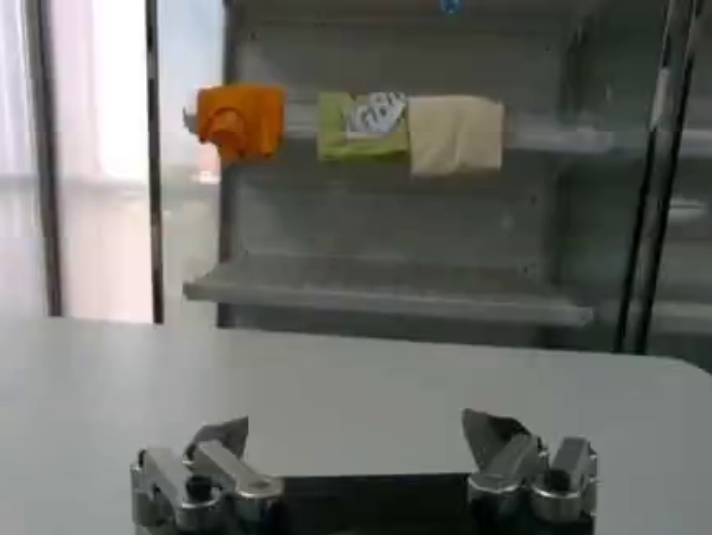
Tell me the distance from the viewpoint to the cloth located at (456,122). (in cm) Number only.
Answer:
110.8
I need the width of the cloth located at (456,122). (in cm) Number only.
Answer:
18.7
